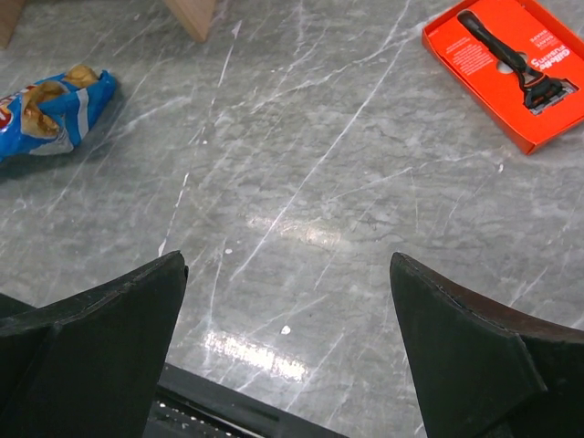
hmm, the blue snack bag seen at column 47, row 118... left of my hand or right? Left for the blue snack bag seen at column 47, row 118.
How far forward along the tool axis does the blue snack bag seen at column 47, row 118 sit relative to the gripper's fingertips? The blue snack bag seen at column 47, row 118 is 24.7 centimetres ahead.
